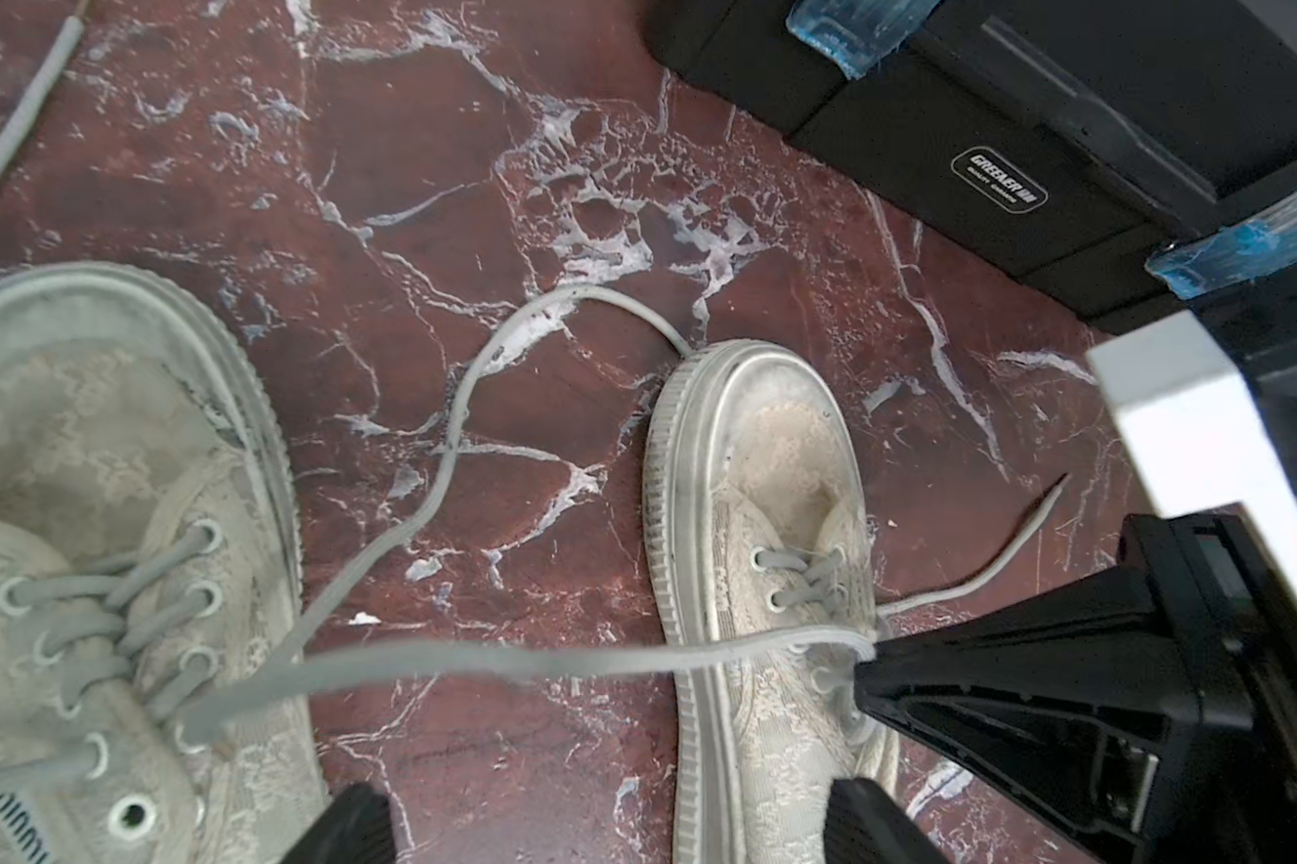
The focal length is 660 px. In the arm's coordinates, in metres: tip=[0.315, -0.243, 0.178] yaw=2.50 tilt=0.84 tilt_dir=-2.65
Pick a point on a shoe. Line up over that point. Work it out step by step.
Shoe: at (85, 544)
Going straight down, the gripper lands at: (412, 702)
Offset right in the image: about -0.095 m
Offset up in the image: about 0.043 m
Image right, in the arm's axes = (cos(yaw), sin(yaw)) = (cos(2.50), sin(2.50)) = (-0.801, 0.598)
Image up, in the arm's axes = (-sin(yaw), cos(yaw)) = (-0.598, -0.801)
Move = offset right * image right + offset up * image up = -0.095 * (-0.801, 0.598) + 0.043 * (-0.598, -0.801) = (0.050, -0.091) m
Goal = tip + move = (0.315, -0.243) + (0.050, -0.091) = (0.365, -0.334) m
Length of the move = sqrt(0.050^2 + (-0.091)^2) = 0.104 m
Lined up already (within 0.02 m)? 0.104 >= 0.02, so no
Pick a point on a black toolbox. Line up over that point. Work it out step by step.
Black toolbox: at (1167, 64)
Going straight down, the gripper lands at: (412, 702)
Offset right in the image: about 0.274 m
Offset up in the image: about 0.243 m
Image right, in the arm's axes = (cos(yaw), sin(yaw)) = (cos(2.50), sin(2.50)) = (-0.801, 0.598)
Image up, in the arm's axes = (-sin(yaw), cos(yaw)) = (-0.598, -0.801)
Move = offset right * image right + offset up * image up = 0.274 * (-0.801, 0.598) + 0.243 * (-0.598, -0.801) = (-0.365, -0.031) m
Goal = tip + move = (0.315, -0.243) + (-0.365, -0.031) = (-0.050, -0.274) m
Length of the move = sqrt((-0.365)^2 + (-0.031)^2) = 0.366 m
Lined up already (within 0.02 m)? 0.366 >= 0.02, so no
